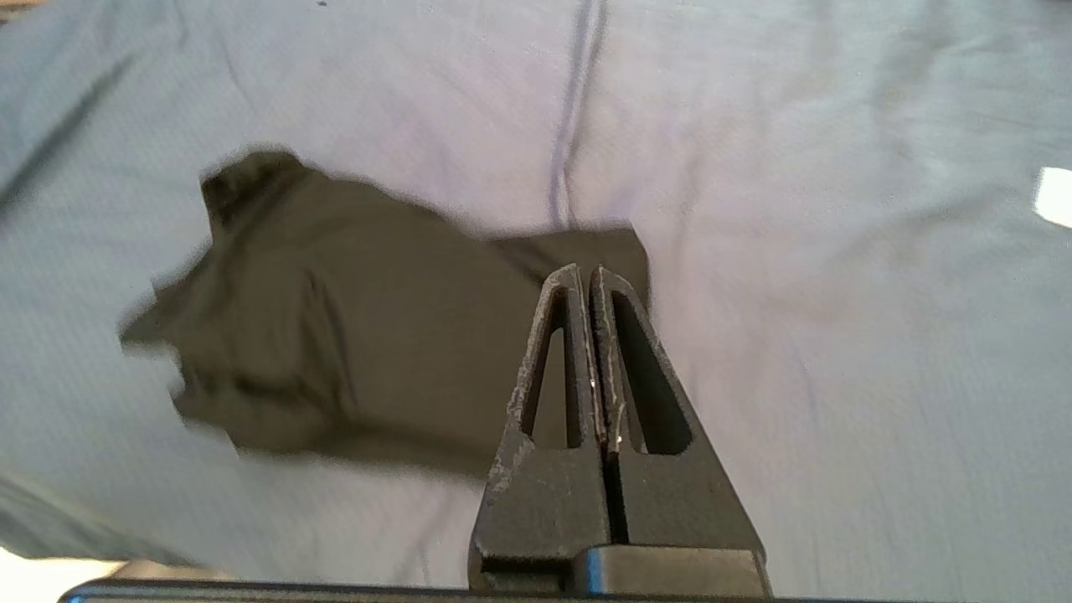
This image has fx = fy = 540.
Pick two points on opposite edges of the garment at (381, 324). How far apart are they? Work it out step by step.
Physical size: about 19.7 cm
Edges: (352, 456), (409, 202)
Size in pixels = sqrt((409 - 352)^2 + (456 - 202)^2) = 260 px
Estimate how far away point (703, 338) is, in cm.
38.5
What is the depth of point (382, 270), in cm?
38.6
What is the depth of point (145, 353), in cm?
39.1
